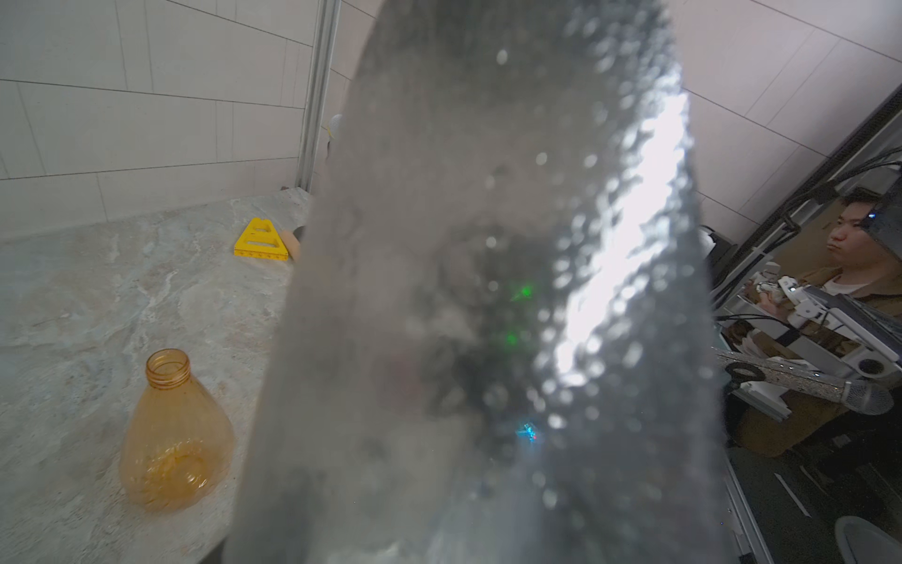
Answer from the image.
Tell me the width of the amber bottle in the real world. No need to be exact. roughly 110 mm
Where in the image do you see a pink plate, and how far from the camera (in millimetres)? I can't find the pink plate in this picture.
